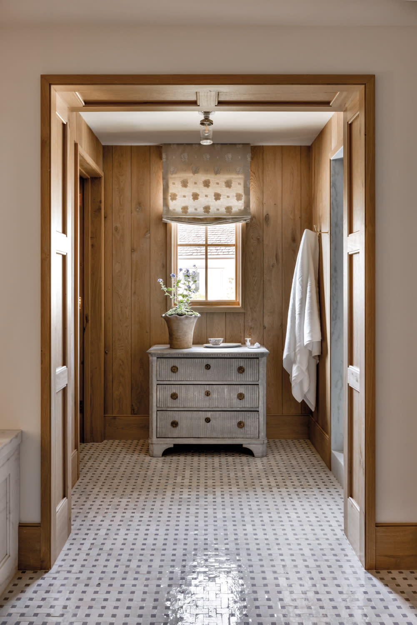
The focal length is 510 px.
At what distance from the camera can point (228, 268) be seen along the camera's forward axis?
4.48 m

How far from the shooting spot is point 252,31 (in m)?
2.30

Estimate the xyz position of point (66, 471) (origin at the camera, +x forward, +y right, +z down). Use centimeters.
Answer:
(264, -74, 82)

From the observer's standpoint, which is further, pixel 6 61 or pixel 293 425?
pixel 293 425

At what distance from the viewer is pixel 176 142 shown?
429cm

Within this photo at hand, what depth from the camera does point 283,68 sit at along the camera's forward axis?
7.57ft

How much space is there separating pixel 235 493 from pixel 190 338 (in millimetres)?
1349

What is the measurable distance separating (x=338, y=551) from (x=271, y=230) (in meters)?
2.68

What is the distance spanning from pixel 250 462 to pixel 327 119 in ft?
8.51

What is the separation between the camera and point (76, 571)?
7.57ft

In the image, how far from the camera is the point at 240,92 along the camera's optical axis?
2.42 m

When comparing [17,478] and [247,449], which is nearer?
[17,478]

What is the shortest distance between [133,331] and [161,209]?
108 cm

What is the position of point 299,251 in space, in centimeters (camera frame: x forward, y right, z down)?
(412, 74, -49)

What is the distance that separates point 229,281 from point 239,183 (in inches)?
33.2

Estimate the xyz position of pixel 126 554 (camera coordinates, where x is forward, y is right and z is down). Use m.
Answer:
(2.46, -0.40, 1.17)

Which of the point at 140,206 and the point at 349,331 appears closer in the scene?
the point at 349,331

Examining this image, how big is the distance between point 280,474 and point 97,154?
284 centimetres

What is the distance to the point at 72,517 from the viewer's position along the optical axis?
9.53 feet

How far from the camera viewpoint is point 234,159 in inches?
170

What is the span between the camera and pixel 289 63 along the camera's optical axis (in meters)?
2.31
